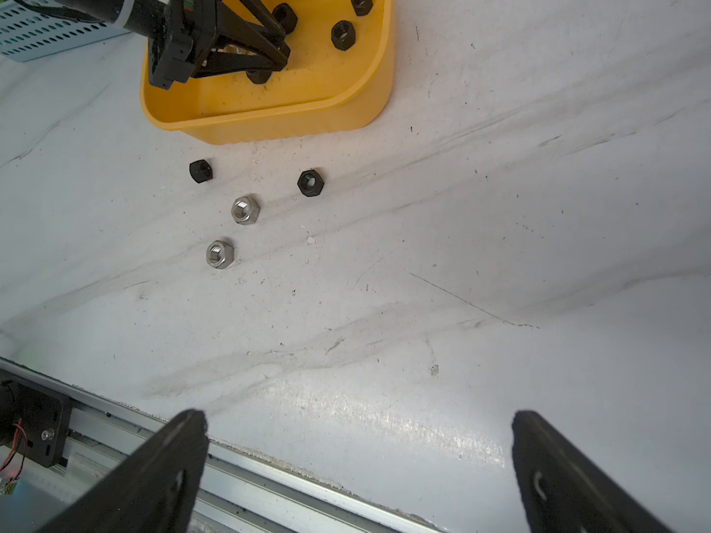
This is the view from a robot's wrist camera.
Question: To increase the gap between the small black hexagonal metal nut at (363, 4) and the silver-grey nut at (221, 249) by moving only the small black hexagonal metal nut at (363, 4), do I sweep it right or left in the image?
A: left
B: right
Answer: B

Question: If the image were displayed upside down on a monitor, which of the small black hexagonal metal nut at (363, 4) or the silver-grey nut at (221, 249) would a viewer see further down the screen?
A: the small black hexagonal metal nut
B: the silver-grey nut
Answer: A

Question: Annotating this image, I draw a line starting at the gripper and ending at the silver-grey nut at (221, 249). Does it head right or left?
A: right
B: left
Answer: B

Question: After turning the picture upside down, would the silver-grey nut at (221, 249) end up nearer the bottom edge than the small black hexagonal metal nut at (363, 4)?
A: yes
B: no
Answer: B

